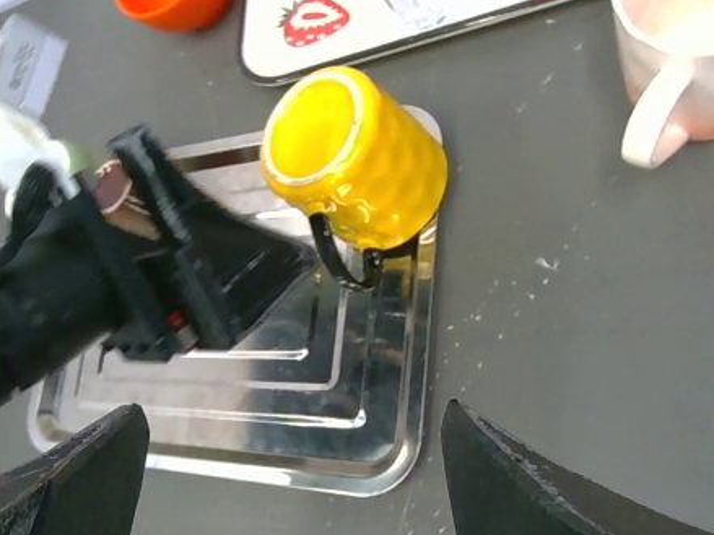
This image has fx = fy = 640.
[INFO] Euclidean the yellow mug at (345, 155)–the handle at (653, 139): 0.146 m.
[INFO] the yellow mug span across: 0.080 m.
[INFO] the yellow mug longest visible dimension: 0.115 m.
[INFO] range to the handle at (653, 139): 0.287 m.
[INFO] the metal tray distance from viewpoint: 0.419 m.
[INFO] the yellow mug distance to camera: 0.337 m.
